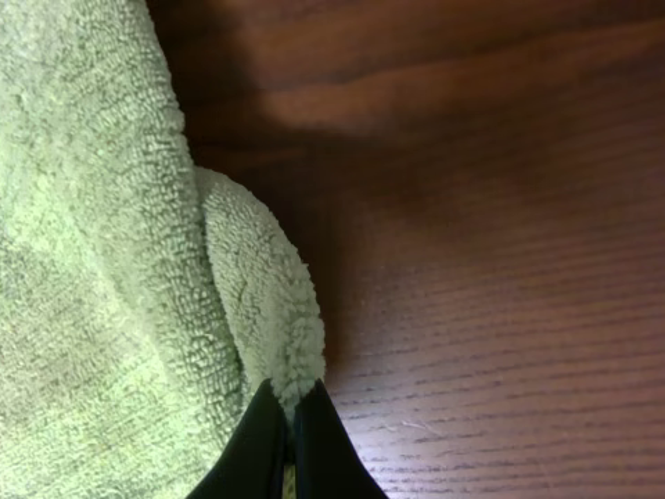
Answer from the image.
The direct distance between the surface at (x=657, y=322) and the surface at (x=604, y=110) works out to 0.07 meters.
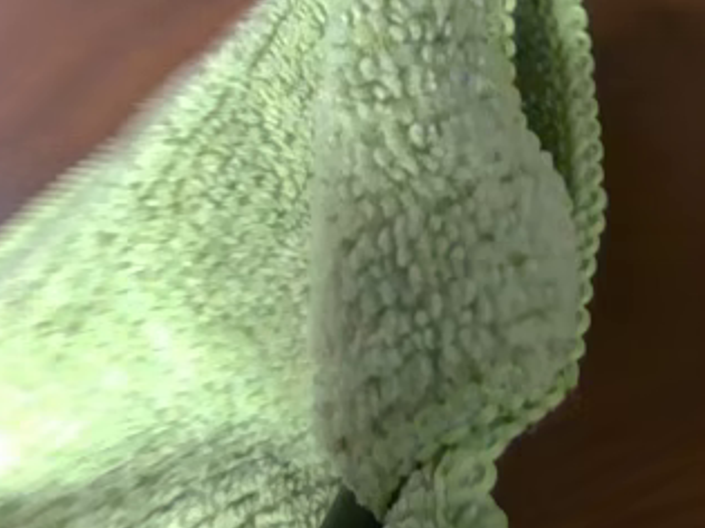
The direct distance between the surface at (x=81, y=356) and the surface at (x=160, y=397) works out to 0.02 meters.
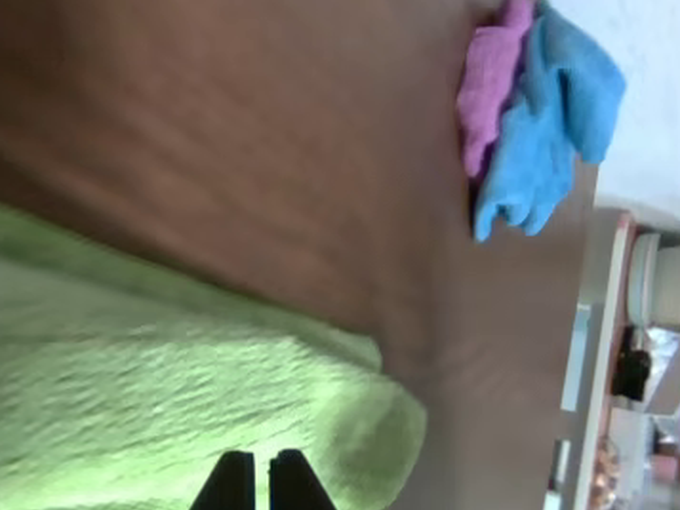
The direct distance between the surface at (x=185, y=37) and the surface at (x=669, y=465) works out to 1.77 meters.
